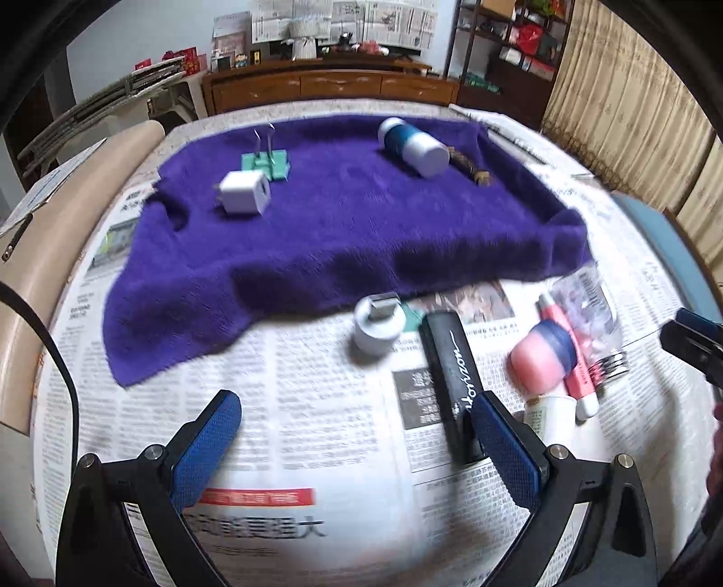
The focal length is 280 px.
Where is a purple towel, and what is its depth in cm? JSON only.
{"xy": [352, 225], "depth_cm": 18.4}
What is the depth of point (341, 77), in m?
1.377
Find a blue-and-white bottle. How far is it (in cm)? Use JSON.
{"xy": [413, 146], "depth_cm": 21.0}
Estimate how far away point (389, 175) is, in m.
0.224
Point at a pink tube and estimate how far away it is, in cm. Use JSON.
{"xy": [580, 381], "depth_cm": 12.2}
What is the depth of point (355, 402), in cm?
12.6
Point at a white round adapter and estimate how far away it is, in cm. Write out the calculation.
Pixel: (378, 323)
Endpoints: (353, 322), (405, 327)
Apparent size = √((405 - 353)² + (327 - 322)²) = 52 px
True size ≈ 2.3 cm
Depth = focal length × true size / apparent size = 280 × 2.3 / 52 = 12.4 cm
